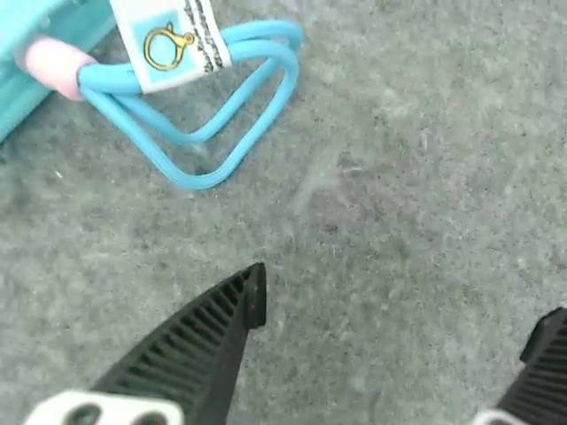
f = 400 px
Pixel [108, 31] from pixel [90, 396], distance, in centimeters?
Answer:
It's about 14.3 centimeters.
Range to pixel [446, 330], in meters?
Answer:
Depth: 0.167 meters.
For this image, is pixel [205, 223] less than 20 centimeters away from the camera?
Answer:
yep
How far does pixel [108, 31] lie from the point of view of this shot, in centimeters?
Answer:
16.1 centimeters or so.
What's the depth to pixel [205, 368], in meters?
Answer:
The depth is 0.088 meters.
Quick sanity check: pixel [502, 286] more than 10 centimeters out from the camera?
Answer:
yep
